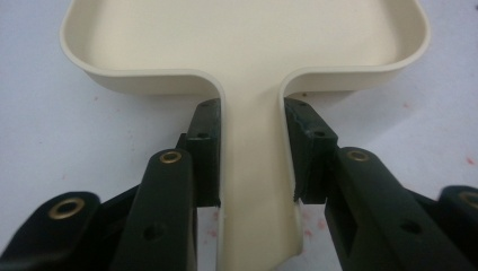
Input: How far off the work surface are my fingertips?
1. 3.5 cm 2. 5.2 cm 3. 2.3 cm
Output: 1
